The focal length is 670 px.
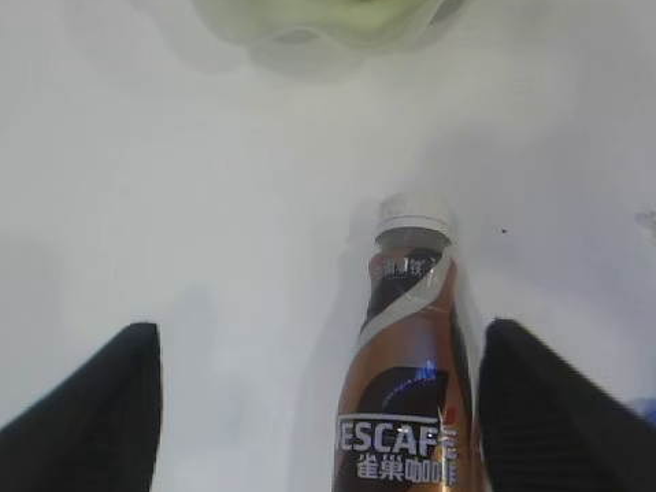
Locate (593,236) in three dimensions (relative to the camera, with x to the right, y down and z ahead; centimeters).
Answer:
(12.0, -0.5, 31.2)

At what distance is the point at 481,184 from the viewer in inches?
12.83

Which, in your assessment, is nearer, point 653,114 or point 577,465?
point 577,465

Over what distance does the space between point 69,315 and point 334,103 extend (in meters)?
0.172

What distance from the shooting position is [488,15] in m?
0.352

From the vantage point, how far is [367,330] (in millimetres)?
276

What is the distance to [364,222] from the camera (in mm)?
328

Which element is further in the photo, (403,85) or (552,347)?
(403,85)

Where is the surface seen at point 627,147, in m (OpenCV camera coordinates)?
(0.141, -0.047, 0.321)

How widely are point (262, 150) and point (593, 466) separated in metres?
0.284

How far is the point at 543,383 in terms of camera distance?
0.097 m

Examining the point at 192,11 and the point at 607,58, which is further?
the point at 192,11

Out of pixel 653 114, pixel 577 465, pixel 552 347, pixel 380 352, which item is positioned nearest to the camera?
pixel 577 465

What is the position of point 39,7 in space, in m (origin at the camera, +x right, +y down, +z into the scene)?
(-0.175, -0.144, 0.394)

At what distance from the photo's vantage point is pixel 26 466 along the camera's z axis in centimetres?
7.5

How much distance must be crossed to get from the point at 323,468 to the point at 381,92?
18.4 centimetres

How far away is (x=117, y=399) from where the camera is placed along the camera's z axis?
0.312 feet

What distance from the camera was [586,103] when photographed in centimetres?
33.0

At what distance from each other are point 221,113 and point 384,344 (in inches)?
6.42

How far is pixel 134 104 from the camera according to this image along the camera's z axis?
36.6 centimetres

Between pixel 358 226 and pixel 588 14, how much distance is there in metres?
0.162

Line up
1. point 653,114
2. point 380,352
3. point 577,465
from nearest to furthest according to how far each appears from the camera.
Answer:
point 577,465 → point 380,352 → point 653,114

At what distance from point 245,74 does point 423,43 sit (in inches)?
3.83
